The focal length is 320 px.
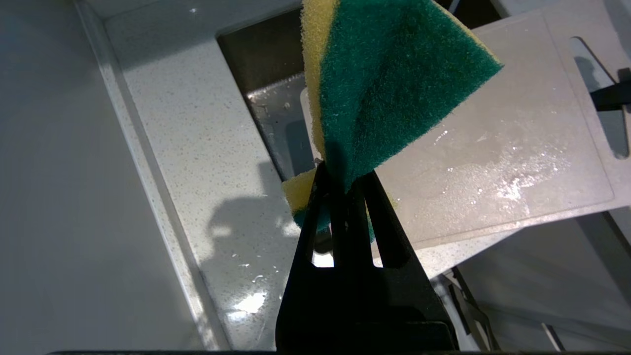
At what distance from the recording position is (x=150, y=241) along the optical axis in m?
0.389

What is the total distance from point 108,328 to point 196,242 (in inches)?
8.07

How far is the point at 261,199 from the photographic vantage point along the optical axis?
485 mm

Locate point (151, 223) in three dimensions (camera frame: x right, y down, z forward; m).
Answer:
(-0.211, 0.053, 0.411)

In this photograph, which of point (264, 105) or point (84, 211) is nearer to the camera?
point (84, 211)

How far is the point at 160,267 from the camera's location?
0.382 m

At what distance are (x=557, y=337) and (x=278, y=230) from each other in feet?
2.790

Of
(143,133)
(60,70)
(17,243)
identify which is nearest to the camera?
(17,243)

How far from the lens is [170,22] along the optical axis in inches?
21.81

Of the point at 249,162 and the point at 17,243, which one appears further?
the point at 249,162

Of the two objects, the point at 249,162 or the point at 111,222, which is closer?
the point at 111,222

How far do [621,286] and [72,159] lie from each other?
0.909 metres

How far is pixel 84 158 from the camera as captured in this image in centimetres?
33.5

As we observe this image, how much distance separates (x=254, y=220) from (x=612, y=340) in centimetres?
80.5

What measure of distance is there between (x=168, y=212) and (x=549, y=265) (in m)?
0.841

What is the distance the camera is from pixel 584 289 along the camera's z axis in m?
0.692

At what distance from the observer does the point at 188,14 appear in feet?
1.842

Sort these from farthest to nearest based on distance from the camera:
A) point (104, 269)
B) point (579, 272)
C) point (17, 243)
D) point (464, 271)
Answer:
point (464, 271) → point (579, 272) → point (104, 269) → point (17, 243)

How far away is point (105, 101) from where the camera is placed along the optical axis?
44.0 cm

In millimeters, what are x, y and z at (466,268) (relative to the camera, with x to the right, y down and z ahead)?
(531, 306, 1121)

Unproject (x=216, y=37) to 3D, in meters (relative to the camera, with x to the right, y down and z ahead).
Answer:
(-0.175, -0.256, 0.560)

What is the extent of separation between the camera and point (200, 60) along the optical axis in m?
0.542

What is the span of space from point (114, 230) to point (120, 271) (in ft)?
0.153
